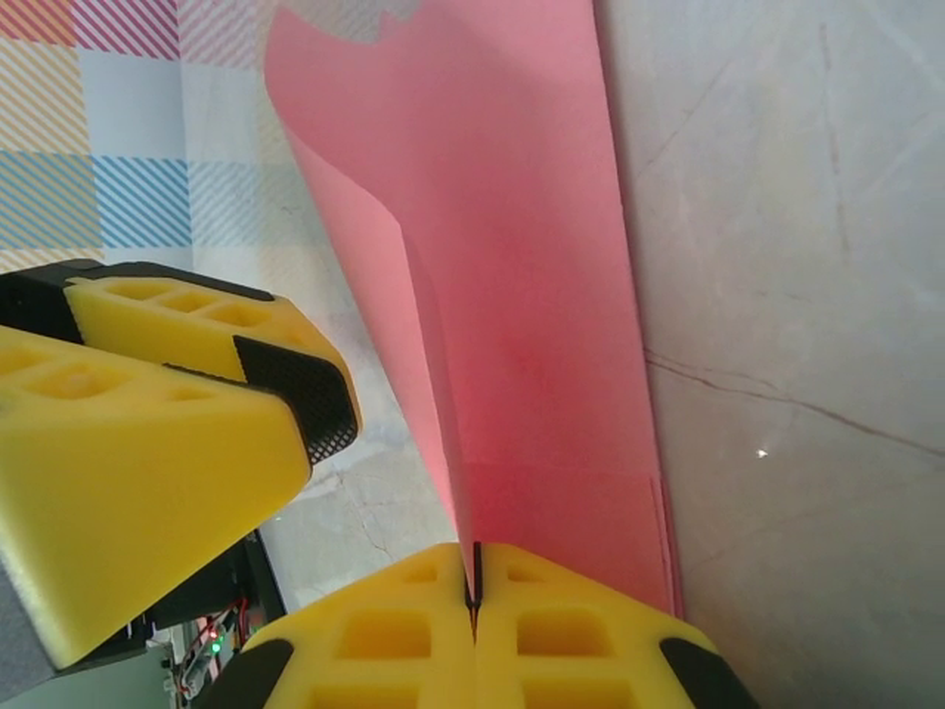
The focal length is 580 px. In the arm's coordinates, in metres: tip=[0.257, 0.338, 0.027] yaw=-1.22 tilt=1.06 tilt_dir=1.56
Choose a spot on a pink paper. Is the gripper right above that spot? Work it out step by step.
Pink paper: pixel (451, 141)
Spot straight below the gripper: (548, 552)
Gap right in the image: about -0.025 m
Gap up in the image: about 0.072 m
Image right, in the arm's axes = (cos(yaw), sin(yaw)) = (cos(-1.22), sin(-1.22)) = (0.344, -0.939)
Image up, in the arm's axes = (-sin(yaw), cos(yaw)) = (0.939, 0.344)
Move = gap right * image right + gap up * image up = -0.025 * (0.344, -0.939) + 0.072 * (0.939, 0.344) = (0.059, 0.048) m
New position = tip + move = (0.257, 0.338) + (0.059, 0.048) = (0.316, 0.386) m
Length of the move = sqrt(0.059^2 + 0.048^2) = 0.076 m
Lined up (within 0.02 m)? 0.076 >= 0.02, so no
